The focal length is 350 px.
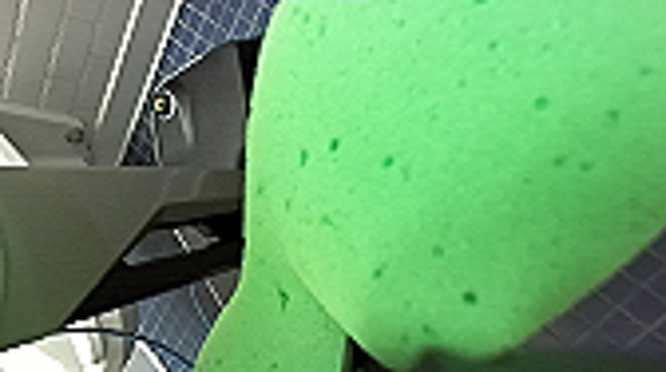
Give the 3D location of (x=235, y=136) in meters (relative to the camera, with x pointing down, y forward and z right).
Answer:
(-0.084, 0.550, -0.139)

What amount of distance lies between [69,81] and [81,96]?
52mm

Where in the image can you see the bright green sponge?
[445,172]

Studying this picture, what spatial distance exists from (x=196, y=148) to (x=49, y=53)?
1.806ft

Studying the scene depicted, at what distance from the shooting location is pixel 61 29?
0.809 m

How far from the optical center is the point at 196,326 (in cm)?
104.0

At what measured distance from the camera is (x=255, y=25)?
0.868 metres

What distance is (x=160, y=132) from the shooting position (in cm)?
64.1

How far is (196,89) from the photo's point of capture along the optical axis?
59.9 cm

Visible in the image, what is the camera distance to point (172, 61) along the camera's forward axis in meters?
1.015

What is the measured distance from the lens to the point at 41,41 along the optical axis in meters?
0.797

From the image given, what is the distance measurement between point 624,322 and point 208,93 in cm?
81.0

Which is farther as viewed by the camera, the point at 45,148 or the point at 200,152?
the point at 45,148

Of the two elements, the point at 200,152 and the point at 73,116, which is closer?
the point at 200,152

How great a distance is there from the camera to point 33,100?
2.779 feet

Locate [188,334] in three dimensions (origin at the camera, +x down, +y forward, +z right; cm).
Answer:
(44.7, 106.0, -41.5)

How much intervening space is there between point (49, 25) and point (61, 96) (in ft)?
0.575
